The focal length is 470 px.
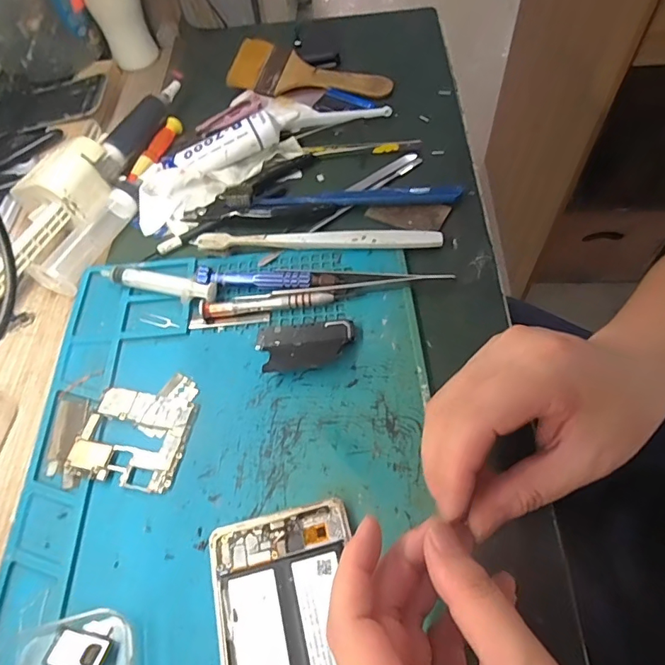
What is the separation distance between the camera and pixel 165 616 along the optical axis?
0.242 meters

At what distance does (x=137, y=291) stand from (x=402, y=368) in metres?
0.205

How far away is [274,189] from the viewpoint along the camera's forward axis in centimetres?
40.6

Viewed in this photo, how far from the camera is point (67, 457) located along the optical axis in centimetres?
28.6

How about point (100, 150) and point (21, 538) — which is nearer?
point (21, 538)

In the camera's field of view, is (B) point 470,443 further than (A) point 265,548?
No

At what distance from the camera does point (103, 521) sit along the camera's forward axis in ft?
0.885

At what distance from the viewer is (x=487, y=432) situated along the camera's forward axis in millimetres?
192

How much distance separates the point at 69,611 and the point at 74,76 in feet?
1.661

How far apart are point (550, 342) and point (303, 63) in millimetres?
411

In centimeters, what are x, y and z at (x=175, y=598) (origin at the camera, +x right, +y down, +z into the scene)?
(-8.2, 13.9, 24.6)

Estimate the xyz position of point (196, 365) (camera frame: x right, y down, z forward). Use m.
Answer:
(-0.092, 0.022, 0.321)

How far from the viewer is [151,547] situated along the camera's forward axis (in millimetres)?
262

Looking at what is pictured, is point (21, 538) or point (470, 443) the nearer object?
point (470, 443)

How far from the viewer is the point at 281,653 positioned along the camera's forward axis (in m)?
0.224

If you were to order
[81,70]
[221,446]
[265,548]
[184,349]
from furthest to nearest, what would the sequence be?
[81,70] > [184,349] > [221,446] > [265,548]

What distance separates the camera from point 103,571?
0.256 meters

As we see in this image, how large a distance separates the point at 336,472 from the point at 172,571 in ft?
0.334

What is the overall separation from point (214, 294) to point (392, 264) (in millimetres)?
133

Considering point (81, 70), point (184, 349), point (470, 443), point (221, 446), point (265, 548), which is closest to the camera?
point (470, 443)

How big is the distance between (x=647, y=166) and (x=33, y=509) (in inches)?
55.97

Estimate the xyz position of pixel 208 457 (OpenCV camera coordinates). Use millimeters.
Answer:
(-75, 76, 286)

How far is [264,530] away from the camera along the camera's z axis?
256 mm
